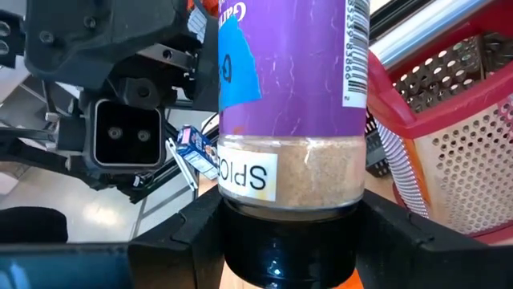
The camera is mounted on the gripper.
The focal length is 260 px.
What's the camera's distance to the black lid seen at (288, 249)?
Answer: 69 mm.
